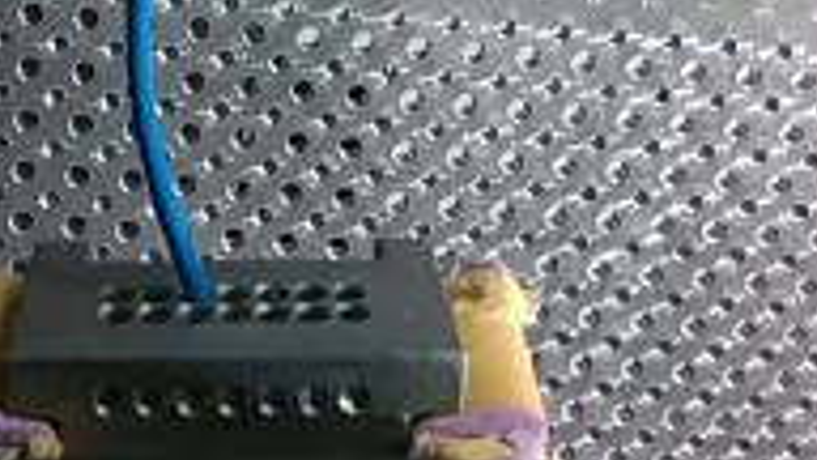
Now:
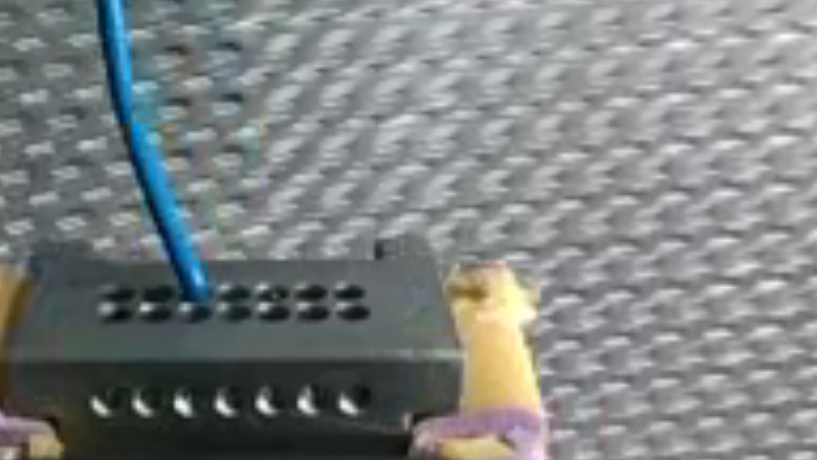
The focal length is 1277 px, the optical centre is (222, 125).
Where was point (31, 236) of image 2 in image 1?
hidden
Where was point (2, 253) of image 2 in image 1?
hidden
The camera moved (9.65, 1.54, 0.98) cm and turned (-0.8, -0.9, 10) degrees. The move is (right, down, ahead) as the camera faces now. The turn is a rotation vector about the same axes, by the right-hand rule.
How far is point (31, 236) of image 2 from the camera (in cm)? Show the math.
Match in image 1: hidden, so can't triangulate
Depth ~ 48.4 cm
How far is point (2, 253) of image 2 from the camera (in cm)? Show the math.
Match in image 1: hidden, so can't triangulate
Depth ~ 48.6 cm
